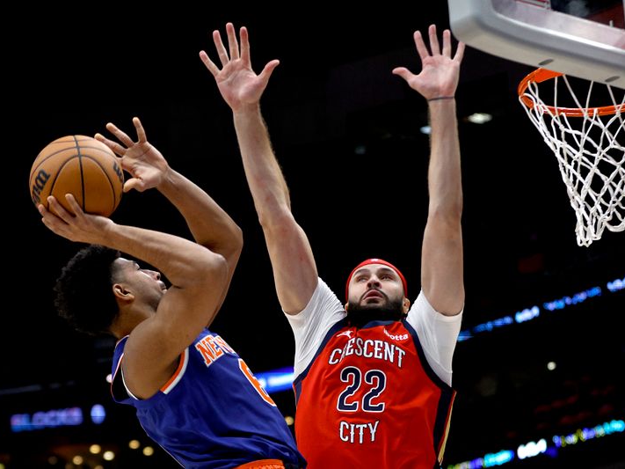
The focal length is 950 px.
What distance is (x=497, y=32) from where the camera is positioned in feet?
9.49

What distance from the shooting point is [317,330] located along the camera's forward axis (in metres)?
3.92

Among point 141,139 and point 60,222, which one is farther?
point 141,139

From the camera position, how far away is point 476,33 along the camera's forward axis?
285cm

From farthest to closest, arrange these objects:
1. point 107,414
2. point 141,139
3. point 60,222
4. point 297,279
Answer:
point 107,414 → point 297,279 → point 141,139 → point 60,222

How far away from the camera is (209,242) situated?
3361 millimetres

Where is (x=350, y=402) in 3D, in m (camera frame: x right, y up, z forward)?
(0.14, -0.64, 3.63)

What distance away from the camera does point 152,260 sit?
9.04 ft

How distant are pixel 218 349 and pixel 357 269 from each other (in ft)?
3.66

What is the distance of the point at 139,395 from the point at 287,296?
1.12 metres

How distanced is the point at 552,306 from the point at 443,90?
5994mm

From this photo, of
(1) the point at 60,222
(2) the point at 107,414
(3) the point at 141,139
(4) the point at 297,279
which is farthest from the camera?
(2) the point at 107,414

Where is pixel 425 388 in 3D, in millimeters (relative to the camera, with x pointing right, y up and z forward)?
(437, -593, 3658)

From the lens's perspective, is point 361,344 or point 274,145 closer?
point 361,344

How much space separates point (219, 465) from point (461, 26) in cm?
151

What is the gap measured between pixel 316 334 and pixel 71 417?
22.7 feet

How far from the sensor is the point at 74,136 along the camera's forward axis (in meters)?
3.05

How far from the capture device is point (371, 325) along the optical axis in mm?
3821

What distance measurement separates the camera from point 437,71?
3.68m

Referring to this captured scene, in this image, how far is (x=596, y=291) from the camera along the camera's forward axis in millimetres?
9048

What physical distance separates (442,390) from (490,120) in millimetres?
5920

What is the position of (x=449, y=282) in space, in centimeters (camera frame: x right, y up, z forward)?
(53, -19, 367)
